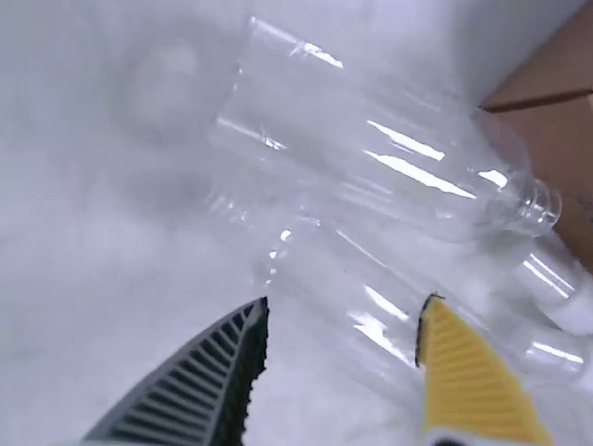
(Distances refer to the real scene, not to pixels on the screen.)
(1) How far does the point at (408, 214) sit from the point at (462, 312)? Reply in plain English.
Solution: The distance from the point at (462, 312) to the point at (408, 214) is 0.047 m.
(2) The point at (541, 246) is how far from the point at (376, 244)? Reply in plain English.
Solution: The distance from the point at (376, 244) to the point at (541, 246) is 0.061 m.
(3) From the camera, how far is the point at (408, 214)? Reply in plain English.
Solution: The camera is separated from the point at (408, 214) by 0.164 m.
(4) Are the camera and the point at (376, 244) more than 0.3 m apart? True or false?
Solution: false
(5) Can you tell how far the point at (295, 153) is from the camera? Reply in plain English.
Solution: The point at (295, 153) has a depth from the camera of 0.151 m.
(6) What's the range from the camera to the point at (84, 224)? Reply in plain English.
Solution: From the viewpoint of this photo, the point at (84, 224) is 0.142 m away.
